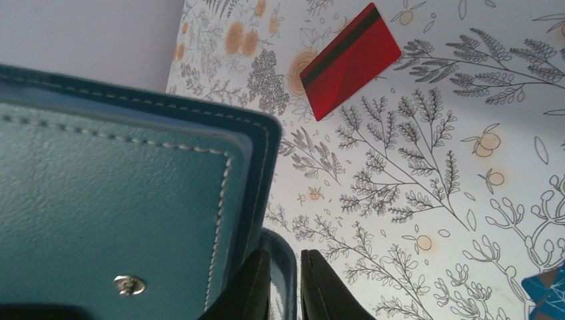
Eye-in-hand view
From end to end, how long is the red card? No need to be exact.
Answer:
The longest measurement of the red card is around 8 centimetres.
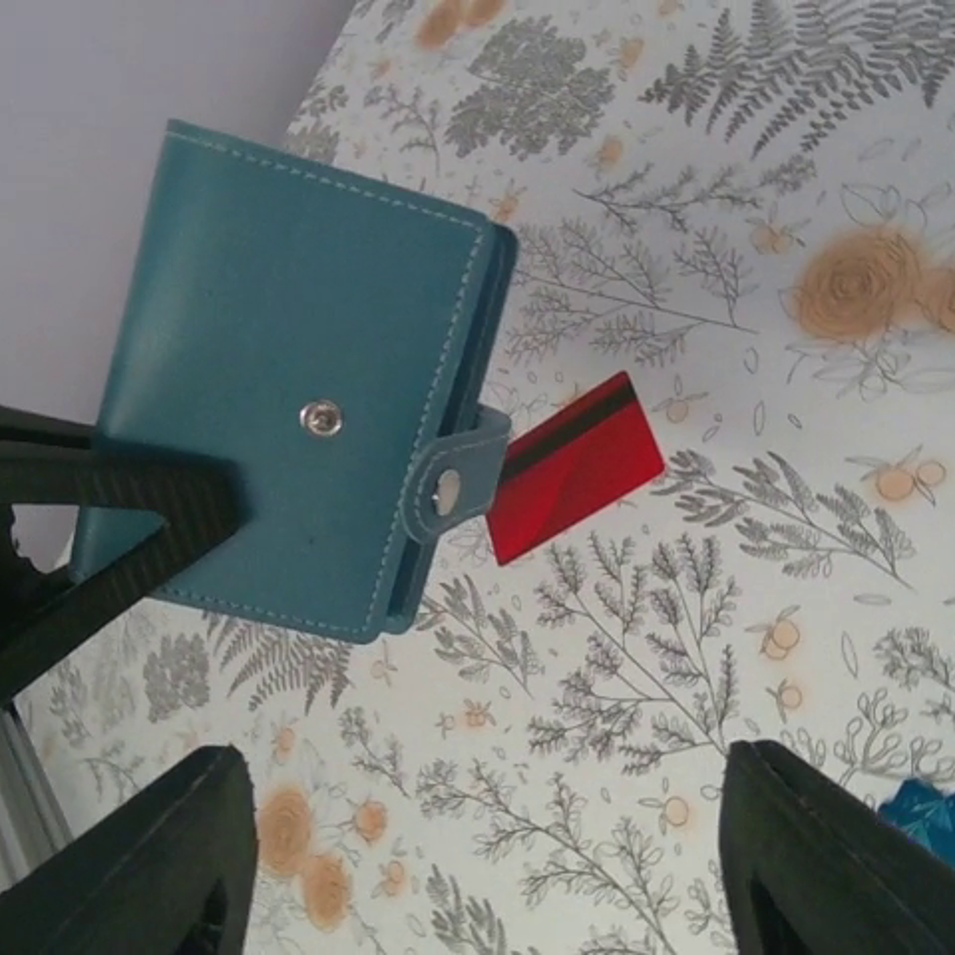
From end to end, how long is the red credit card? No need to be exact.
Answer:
The longest measurement of the red credit card is around 8 centimetres.
